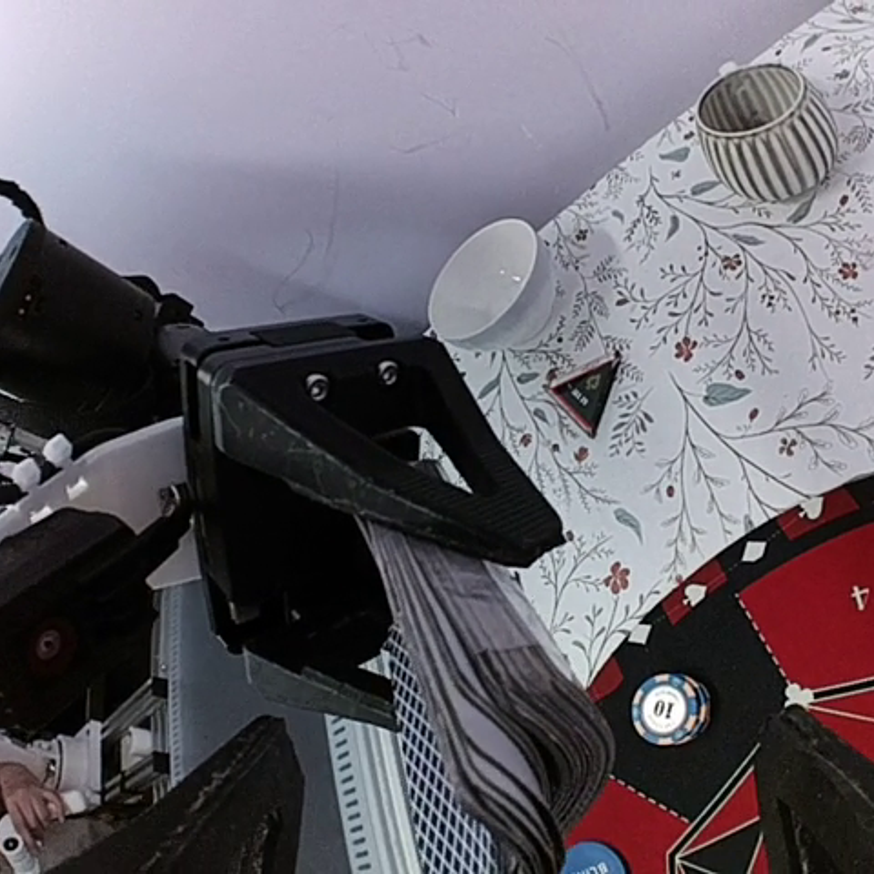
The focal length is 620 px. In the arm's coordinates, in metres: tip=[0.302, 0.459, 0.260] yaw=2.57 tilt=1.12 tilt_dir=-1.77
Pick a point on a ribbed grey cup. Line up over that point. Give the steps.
Ribbed grey cup: at (785, 159)
Going straight down, the gripper lands at: (528, 751)
Offset right in the picture: about 0.079 m
Offset up in the picture: about 0.337 m
Picture right, in the arm's axes = (cos(yaw), sin(yaw)) = (cos(2.57), sin(2.57)) = (-0.841, 0.541)
Picture up, in the arm's axes = (-sin(yaw), cos(yaw)) = (-0.541, -0.841)
Move = offset right * picture right + offset up * picture up = 0.079 * (-0.841, 0.541) + 0.337 * (-0.541, -0.841) = (-0.249, -0.241) m
Target = tip + move = (0.302, 0.459) + (-0.249, -0.241) = (0.053, 0.218) m
Distance to move = sqrt((-0.249)^2 + (-0.241)^2) = 0.347 m
Lined up before moving (within 0.02 m)? 0.347 >= 0.02, so no
